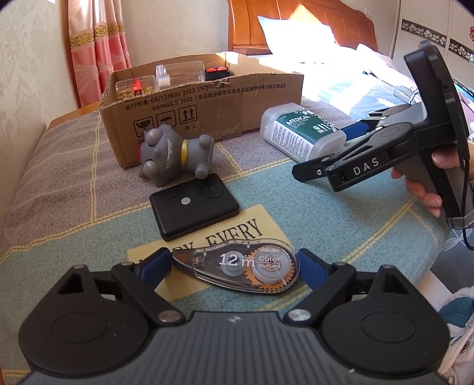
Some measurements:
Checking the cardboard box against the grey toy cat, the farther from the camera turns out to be the cardboard box.
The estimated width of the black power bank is 0.07 meters.
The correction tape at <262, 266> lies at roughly 0.14 meters from the camera.
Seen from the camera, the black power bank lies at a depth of 0.18 meters.
